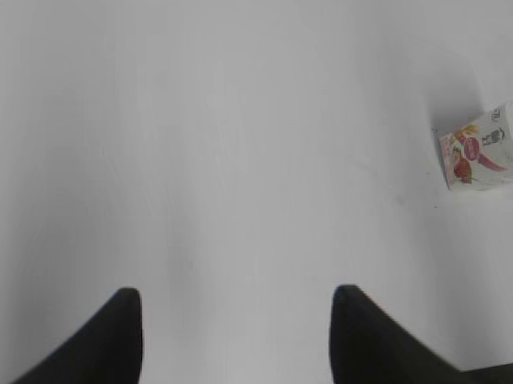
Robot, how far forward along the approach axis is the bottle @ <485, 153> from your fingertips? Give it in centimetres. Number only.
25.8
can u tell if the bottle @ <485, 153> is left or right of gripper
right
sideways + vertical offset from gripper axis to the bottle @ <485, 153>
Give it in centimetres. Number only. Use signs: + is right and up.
(20.1, -3.4)
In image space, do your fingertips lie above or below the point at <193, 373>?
above
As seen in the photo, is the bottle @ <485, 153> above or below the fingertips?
above
